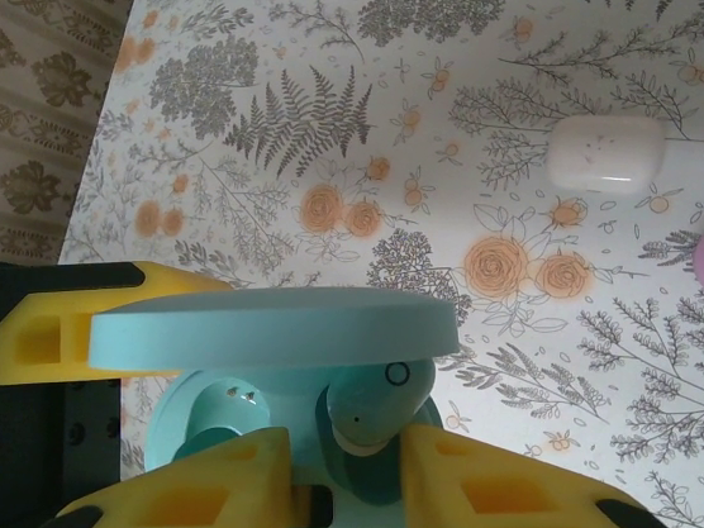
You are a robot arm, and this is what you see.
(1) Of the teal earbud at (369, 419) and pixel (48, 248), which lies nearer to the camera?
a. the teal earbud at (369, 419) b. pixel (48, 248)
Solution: a.
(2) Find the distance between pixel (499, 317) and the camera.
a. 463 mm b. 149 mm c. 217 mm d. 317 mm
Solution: d.
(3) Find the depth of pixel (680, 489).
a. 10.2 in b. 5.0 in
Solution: a.
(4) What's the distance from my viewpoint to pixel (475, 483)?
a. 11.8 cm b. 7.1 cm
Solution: b.
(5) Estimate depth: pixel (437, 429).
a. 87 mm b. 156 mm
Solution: a.
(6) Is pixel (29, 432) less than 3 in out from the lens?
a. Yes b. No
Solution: b.
